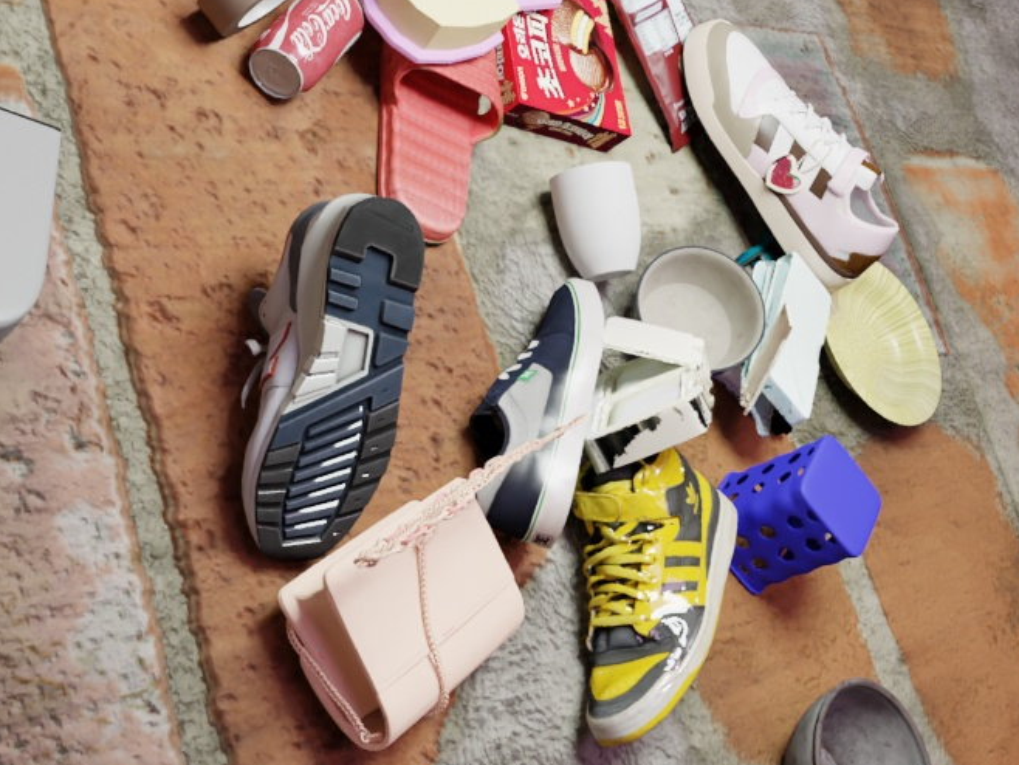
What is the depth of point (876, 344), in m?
1.42
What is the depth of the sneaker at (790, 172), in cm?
136.5
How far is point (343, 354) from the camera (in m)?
0.88
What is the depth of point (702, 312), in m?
1.19
